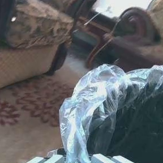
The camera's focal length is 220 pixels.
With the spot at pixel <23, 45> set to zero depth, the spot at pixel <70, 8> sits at 0.39 m.
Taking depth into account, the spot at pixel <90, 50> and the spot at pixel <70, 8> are 1.46 m apart.
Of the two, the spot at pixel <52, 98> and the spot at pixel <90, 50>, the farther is the spot at pixel <90, 50>.
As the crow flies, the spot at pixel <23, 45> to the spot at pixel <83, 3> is 0.65 m.
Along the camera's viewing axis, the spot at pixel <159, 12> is 2.31 m out.
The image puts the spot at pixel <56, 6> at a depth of 1.35 m.
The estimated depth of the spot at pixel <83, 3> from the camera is 1.45 m.
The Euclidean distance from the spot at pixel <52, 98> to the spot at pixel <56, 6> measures 0.54 m.
